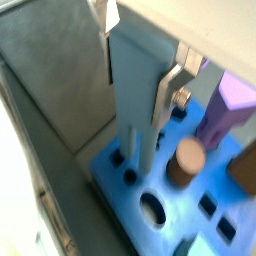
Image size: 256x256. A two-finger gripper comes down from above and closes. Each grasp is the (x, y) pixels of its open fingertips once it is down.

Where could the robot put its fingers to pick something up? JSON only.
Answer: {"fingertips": [[167, 148], [200, 183]]}

